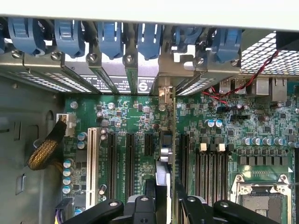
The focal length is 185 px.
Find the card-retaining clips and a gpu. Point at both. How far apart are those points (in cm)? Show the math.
Card-retaining clips: at (110, 37), depth ≈ 8.9 cm
Gpu: at (166, 154), depth ≈ 13.7 cm
Offset in the image plane ≈ 7.4 cm
Depth offset = 13.7 - 8.9 = 4.8 cm
Total distance = sqrt(offset in the image plane^2 + depth offset^2) = sqrt(7.4^2 + 4.8^2) = 8.8 cm
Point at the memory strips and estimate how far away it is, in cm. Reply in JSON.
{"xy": [210, 170], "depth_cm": 21.3}
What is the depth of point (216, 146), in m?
0.204
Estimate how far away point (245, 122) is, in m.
0.220
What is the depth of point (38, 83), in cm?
14.9
